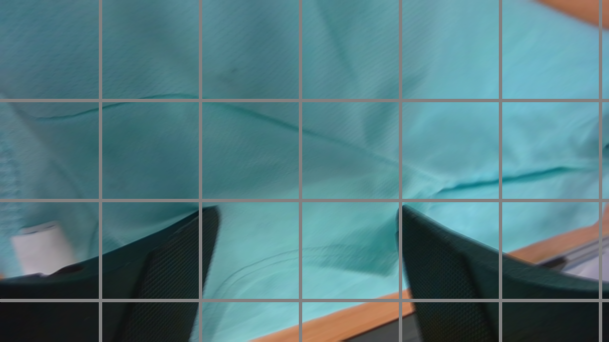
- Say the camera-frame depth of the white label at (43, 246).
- Approximately 5.0 inches
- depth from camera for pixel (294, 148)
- Approximately 6.0 inches
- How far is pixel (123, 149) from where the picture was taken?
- Approximately 4.8 inches
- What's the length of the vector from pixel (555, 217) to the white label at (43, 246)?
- Approximately 18.5 inches
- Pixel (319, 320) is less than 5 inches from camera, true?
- No
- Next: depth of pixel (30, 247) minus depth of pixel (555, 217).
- Approximately -9.4 inches
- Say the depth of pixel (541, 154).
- Approximately 10.8 inches
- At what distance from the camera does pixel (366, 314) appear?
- Approximately 11.8 inches
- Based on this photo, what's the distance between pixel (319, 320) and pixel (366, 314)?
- Approximately 2.4 inches
